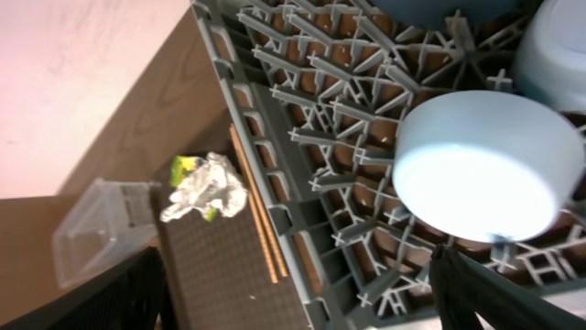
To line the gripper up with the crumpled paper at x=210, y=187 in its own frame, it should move 123 mm left and 147 mm down.
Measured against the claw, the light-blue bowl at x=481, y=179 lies right.
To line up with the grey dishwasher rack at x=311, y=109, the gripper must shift right.
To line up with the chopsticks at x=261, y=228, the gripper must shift left.
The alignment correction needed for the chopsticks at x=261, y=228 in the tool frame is 44 mm left and 192 mm down.
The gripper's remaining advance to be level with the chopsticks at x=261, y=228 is 279 mm.
